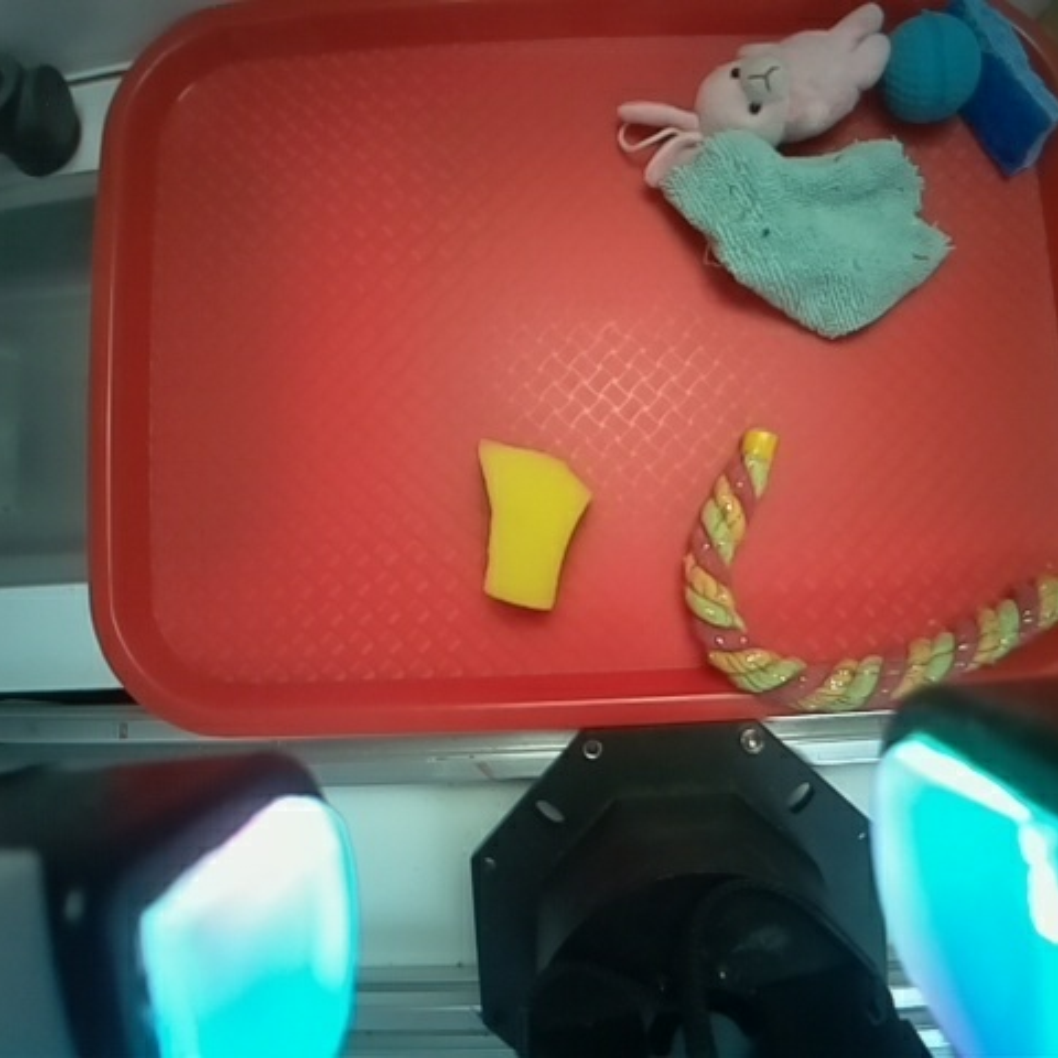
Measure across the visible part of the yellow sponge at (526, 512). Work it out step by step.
Physical span ≈ 5.8 cm
Endpoints: (508, 602), (539, 453)
Apparent span = √((539 - 508)² + (602 - 453)²) = 152 px
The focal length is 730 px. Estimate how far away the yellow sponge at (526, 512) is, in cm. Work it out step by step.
Depth = focal length × physical span / apparent span = 730 × 5.8 / 152 = 27.9 cm
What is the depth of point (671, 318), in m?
0.292
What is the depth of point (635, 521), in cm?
28.6
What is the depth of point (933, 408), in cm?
29.3
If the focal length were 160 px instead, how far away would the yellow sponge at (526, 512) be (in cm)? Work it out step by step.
Depth = focal length × physical span / apparent span = 160 × 5.8 / 152 = 6.1 cm
